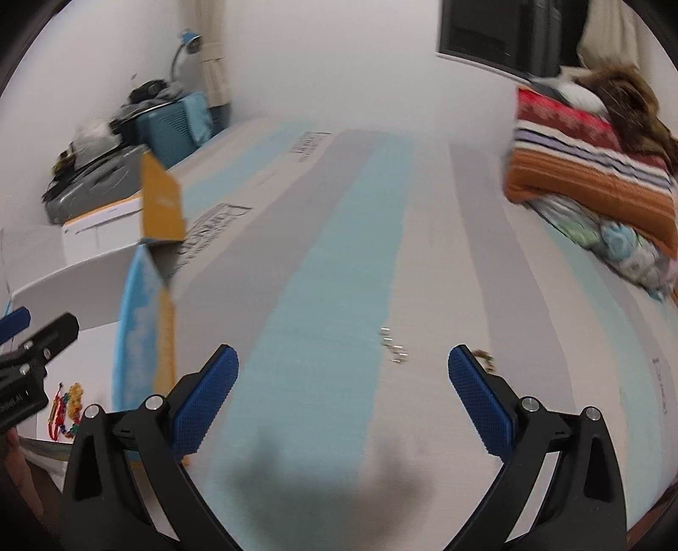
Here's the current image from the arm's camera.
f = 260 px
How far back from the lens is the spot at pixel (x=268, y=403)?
24.0 centimetres
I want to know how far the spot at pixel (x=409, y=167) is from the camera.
75.4 centimetres
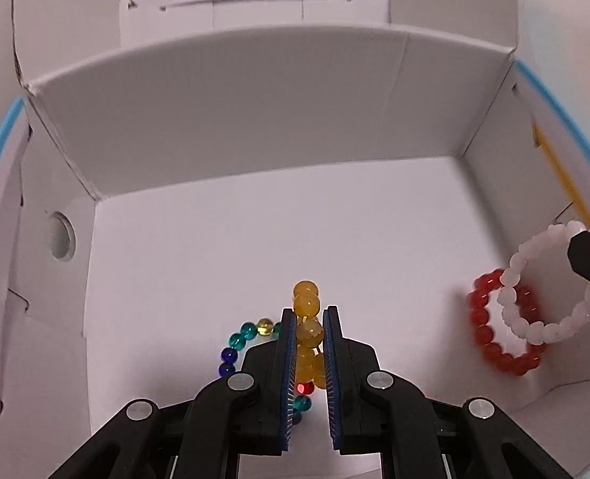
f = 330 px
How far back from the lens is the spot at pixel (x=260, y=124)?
20.8 centimetres
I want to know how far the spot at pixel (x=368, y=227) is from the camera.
22.8 centimetres
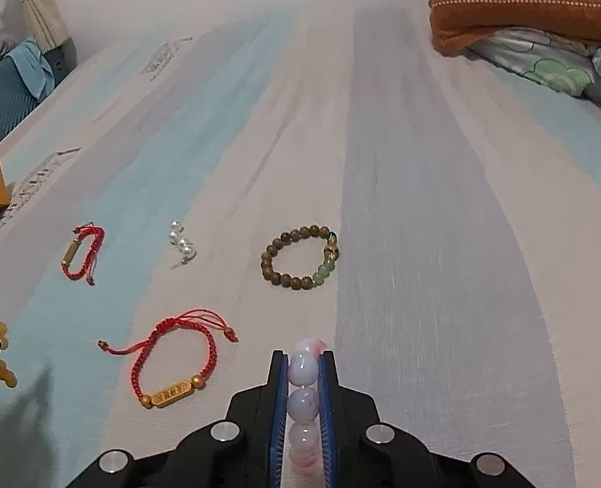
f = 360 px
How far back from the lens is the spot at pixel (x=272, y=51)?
72.8 centimetres
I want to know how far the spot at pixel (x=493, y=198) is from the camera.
29.8 centimetres
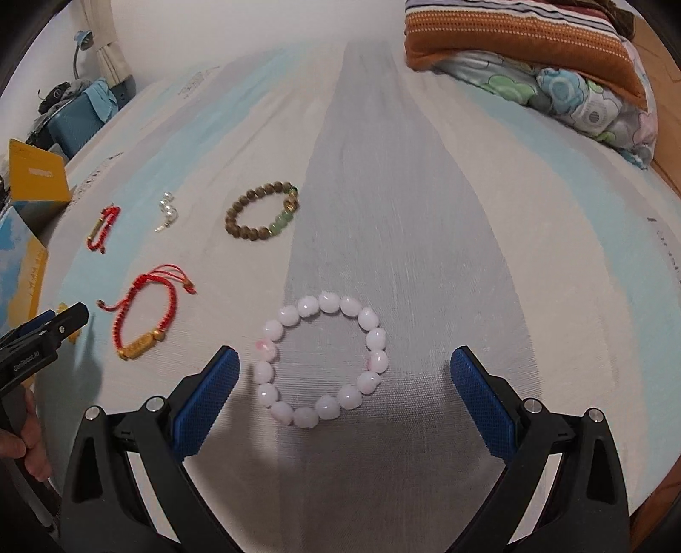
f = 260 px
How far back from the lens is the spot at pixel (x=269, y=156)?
24.7 centimetres
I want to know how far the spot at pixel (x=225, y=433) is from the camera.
10.8 centimetres
